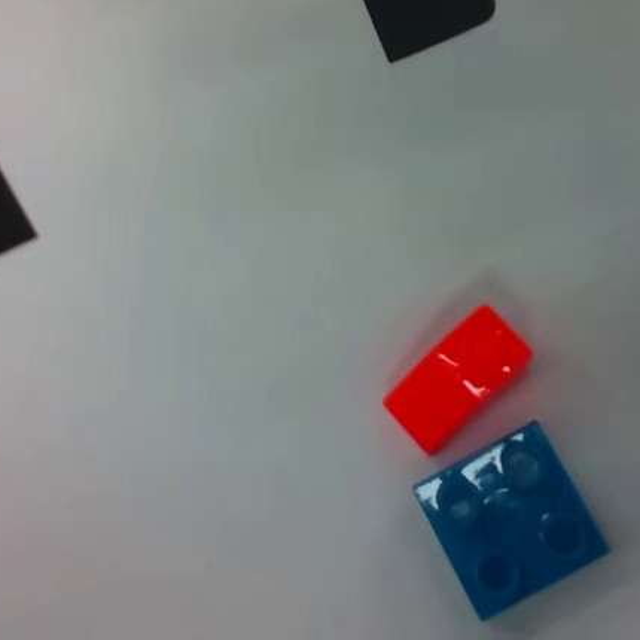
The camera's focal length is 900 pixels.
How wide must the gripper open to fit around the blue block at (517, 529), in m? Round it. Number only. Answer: 0.03
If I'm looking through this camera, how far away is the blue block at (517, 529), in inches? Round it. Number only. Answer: 7
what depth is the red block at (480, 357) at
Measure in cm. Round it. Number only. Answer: 19
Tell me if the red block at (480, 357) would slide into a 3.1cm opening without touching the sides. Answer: yep
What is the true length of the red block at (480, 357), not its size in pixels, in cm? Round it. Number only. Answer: 3
